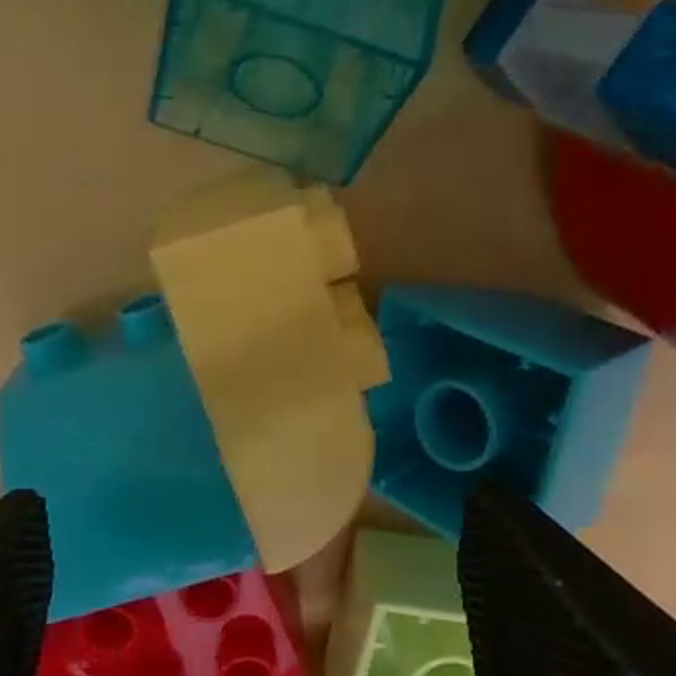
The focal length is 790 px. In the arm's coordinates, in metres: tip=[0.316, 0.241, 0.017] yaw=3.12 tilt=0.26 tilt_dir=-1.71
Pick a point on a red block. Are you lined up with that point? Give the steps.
Red block: pixel (159, 648)
Going straight down, the gripper lands at: (256, 489)
Offset right in the picture ≈ -0.014 m
Offset up in the picture ≈ -0.032 m
Picture right, in the arm's axes = (cos(yaw), sin(yaw)) = (cos(3.12), sin(3.12)) = (-1.000, 0.022)
Picture up, in the arm's axes = (-sin(yaw), cos(yaw)) = (-0.022, -1.000)
Move = offset right × picture right + offset up × picture up = -0.014 × (-1.000, 0.022) + (-0.032) × (-0.022, -1.000) = (0.015, 0.032) m
New position = tip + move = (0.316, 0.241) + (0.015, 0.032) = (0.331, 0.273) m
Length of the move = √(0.015² + 0.032²) = 0.035 m
Lined up (within 0.02 m)? 0.035 ≥ 0.02, so no
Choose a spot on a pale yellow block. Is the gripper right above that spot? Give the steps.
Pale yellow block: pixel (272, 369)
Going straight down, the gripper lands at: (256, 489)
Offset right in the picture ≈ 0.003 m
Offset up in the picture ≈ 0.016 m
Picture right, in the arm's axes = (cos(yaw), sin(yaw)) = (cos(3.12), sin(3.12)) = (-1.000, 0.022)
Picture up, in the arm's axes = (-sin(yaw), cos(yaw)) = (-0.022, -1.000)
Move = offset right × picture right + offset up × picture up = 0.003 × (-1.000, 0.022) + 0.016 × (-0.022, -1.000) = (-0.003, -0.016) m
New position = tip + move = (0.316, 0.241) + (-0.003, -0.016) = (0.313, 0.225) m
Length of the move = √((-0.003)² + (-0.016)²) = 0.016 m
Lined up (within 0.02 m)? 0.016 < 0.02, so yes
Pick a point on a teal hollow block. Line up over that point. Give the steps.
Teal hollow block: pixel (499, 399)
Going straight down, the gripper lands at: (256, 489)
Offset right in the picture ≈ 0.037 m
Offset up in the picture ≈ 0.008 m
Picture right, in the arm's axes = (cos(yaw), sin(yaw)) = (cos(3.12), sin(3.12)) = (-1.000, 0.022)
Picture up, in the arm's axes = (-sin(yaw), cos(yaw)) = (-0.022, -1.000)
Move = offset right × picture right + offset up × picture up = 0.037 × (-1.000, 0.022) + 0.008 × (-0.022, -1.000) = (-0.037, -0.007) m
New position = tip + move = (0.316, 0.241) + (-0.037, -0.007) = (0.279, 0.234) m
Length of the move = √((-0.037)² + (-0.007)²) = 0.038 m
Lined up before moving (within 0.02 m)? 0.038 ≥ 0.02, so no
